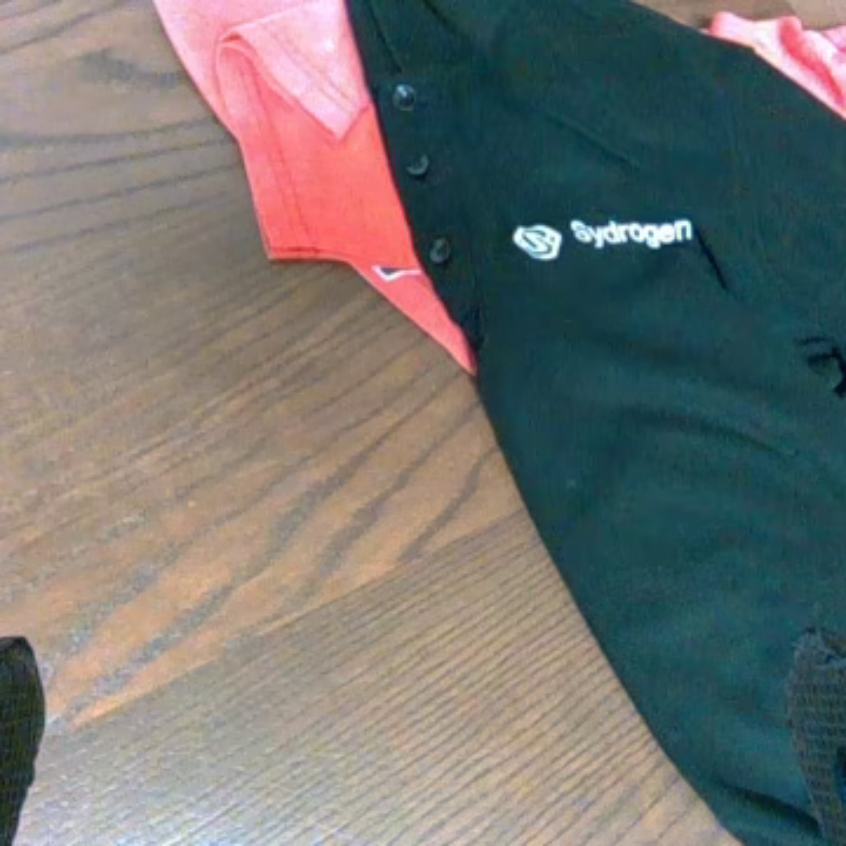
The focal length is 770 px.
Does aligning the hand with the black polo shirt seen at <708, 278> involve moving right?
Yep
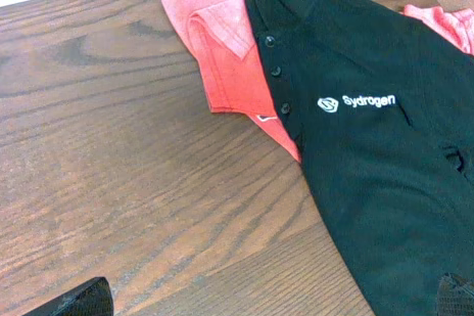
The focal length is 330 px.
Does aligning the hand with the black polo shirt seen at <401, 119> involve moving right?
Yep
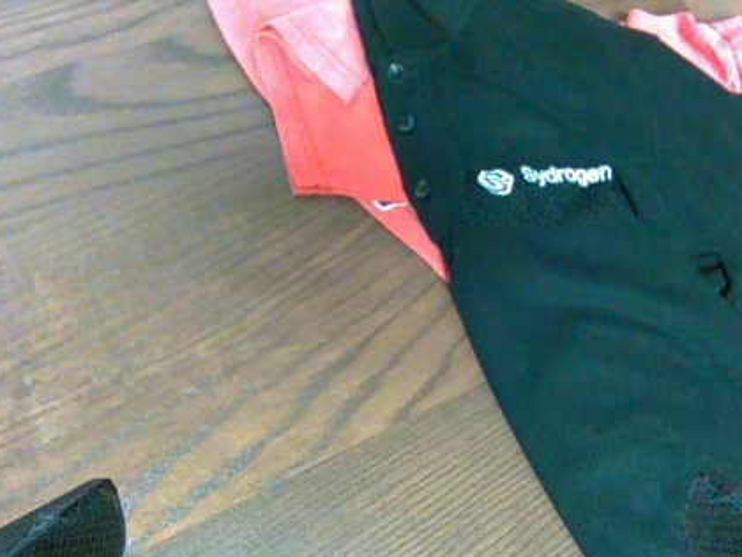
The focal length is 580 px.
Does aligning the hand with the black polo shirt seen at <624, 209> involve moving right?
Yep
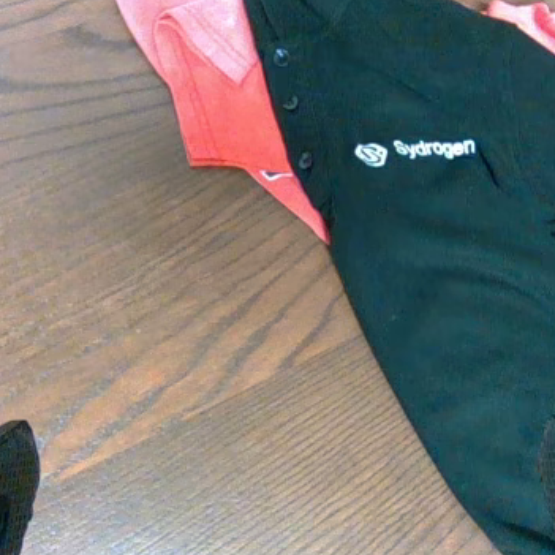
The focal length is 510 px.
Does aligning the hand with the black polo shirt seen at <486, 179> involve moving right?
Yep
